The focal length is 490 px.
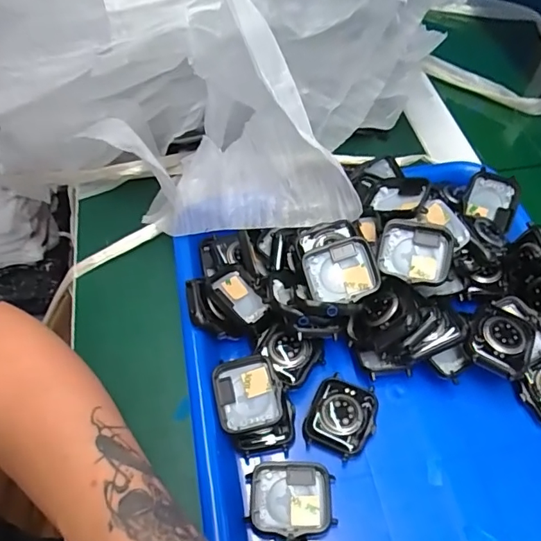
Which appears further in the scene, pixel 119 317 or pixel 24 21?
pixel 119 317

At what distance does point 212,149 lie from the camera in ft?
1.170

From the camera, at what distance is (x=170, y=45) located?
0.285m

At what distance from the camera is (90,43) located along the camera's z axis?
0.295 m

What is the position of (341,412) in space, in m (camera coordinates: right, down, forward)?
(0.042, 0.084, 0.285)

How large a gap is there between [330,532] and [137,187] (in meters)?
0.303

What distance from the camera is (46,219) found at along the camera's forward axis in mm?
1048

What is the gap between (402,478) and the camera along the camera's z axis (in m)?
0.274

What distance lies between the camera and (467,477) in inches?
10.75

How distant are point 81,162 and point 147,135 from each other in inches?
2.27

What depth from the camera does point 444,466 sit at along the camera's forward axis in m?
0.277

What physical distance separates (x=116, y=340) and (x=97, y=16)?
0.708 feet

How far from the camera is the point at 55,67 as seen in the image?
1.000 feet

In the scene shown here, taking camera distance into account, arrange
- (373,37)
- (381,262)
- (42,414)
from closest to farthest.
(42,414) < (381,262) < (373,37)

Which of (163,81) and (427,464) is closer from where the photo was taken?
(427,464)

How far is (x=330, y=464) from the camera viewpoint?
282mm

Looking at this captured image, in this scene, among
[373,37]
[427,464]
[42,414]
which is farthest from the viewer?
[373,37]

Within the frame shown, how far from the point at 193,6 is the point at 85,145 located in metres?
0.151

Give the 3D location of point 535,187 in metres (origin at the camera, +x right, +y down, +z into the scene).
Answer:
(0.868, -0.270, 1.644)

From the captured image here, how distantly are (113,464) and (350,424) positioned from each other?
0.135m

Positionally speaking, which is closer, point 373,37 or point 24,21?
point 24,21

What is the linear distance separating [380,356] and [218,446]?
0.375ft

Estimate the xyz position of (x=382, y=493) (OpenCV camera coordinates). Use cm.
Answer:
(6.3, 12.6, 27.0)
